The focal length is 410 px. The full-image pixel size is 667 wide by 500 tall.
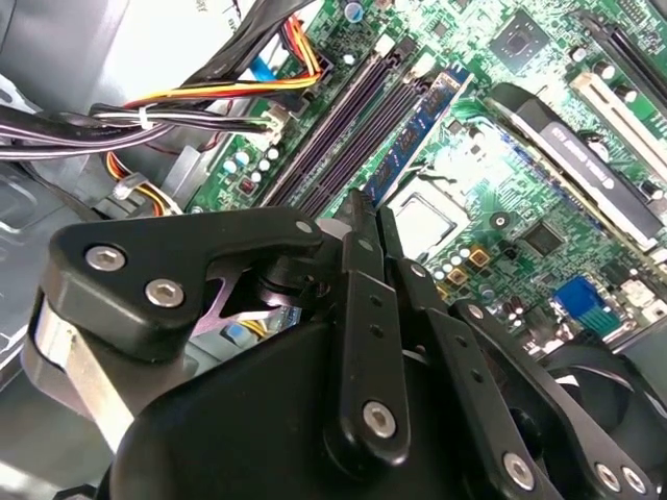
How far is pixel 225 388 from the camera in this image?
68 millimetres

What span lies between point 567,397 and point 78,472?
243mm

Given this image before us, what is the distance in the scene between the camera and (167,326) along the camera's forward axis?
7.1 cm

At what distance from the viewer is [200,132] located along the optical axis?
0.839 feet

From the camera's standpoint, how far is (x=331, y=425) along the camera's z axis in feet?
0.216

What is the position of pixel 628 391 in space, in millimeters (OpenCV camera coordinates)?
(140, 68, 193)

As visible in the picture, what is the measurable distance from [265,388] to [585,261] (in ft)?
0.843

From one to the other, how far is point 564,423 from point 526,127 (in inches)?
4.43

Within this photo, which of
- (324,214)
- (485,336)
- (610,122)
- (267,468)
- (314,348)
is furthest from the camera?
(324,214)

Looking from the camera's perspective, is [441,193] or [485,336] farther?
[441,193]

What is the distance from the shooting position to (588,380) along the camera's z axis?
0.213 metres

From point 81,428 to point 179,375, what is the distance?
0.706 feet

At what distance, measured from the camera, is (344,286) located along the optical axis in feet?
0.325

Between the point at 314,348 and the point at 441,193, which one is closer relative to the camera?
the point at 314,348

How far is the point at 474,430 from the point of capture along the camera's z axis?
72 mm

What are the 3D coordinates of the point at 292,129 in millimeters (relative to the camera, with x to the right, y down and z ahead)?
(-23, -66, 234)

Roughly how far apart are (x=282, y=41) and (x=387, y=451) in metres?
0.167

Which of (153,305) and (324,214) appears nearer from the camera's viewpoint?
(153,305)

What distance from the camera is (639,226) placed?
0.172 metres

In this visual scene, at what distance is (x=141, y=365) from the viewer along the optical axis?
0.241 feet

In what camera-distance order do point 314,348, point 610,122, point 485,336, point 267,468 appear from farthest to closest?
point 610,122 > point 485,336 > point 314,348 > point 267,468

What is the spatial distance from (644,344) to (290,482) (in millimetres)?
250

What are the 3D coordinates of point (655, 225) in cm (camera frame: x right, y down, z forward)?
(13.6, -0.9, 17.2)
